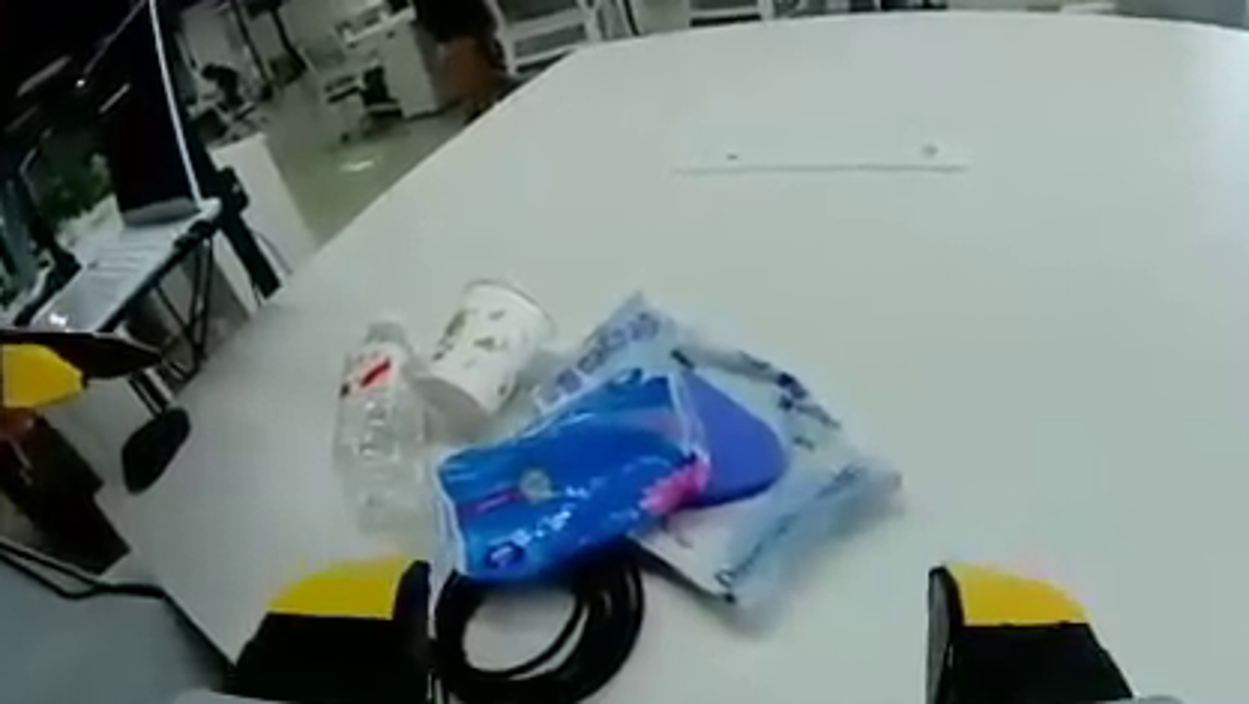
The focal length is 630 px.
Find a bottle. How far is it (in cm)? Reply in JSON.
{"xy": [378, 405], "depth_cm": 36.7}
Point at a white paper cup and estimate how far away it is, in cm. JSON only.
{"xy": [498, 331], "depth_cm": 39.6}
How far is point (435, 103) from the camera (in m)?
4.111
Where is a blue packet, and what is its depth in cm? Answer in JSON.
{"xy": [603, 465], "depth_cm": 31.0}
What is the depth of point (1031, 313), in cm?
36.0
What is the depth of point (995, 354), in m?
0.342
